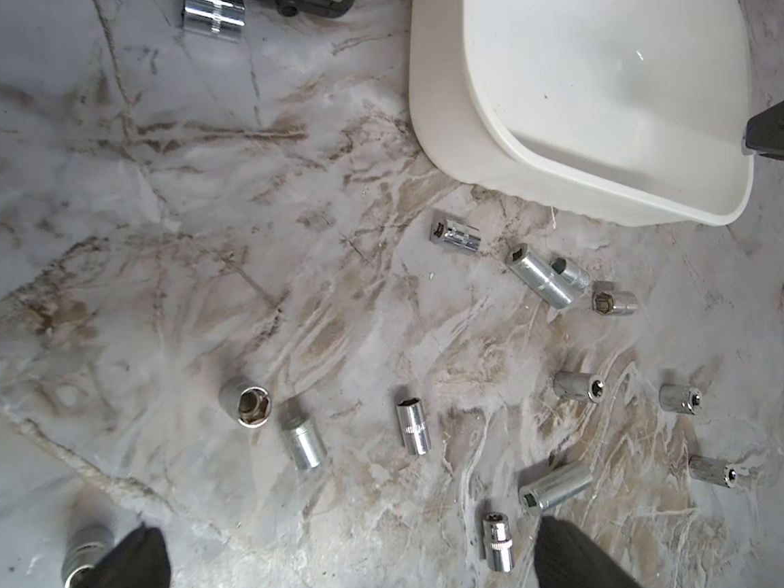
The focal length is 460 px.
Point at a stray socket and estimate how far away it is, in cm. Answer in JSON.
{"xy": [213, 11], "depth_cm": 20.0}
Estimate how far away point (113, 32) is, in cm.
19.4
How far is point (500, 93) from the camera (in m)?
0.29
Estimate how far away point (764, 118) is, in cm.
26.1
